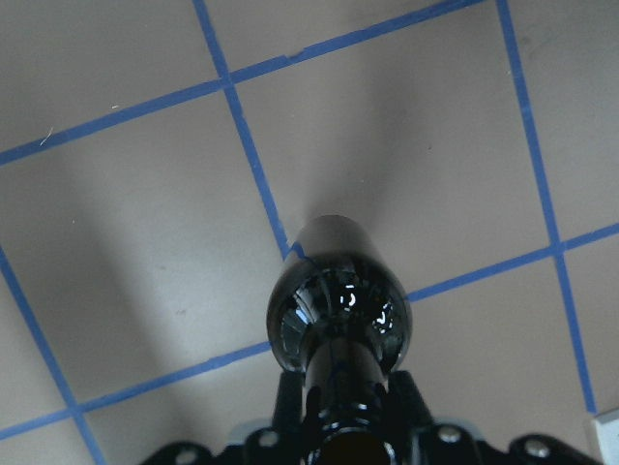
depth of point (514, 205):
41.5 cm
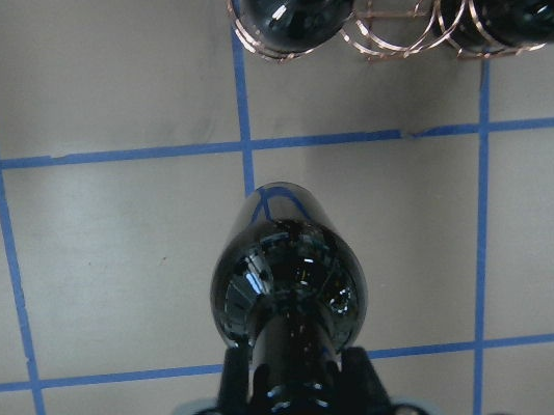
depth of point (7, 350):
50.0 cm
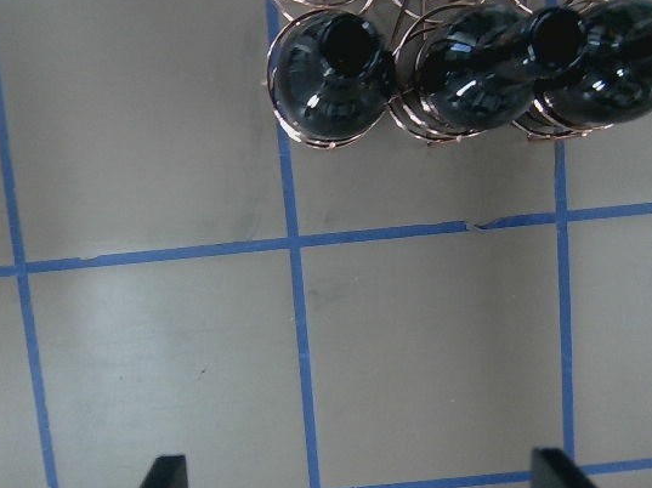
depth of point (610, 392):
51.9 cm
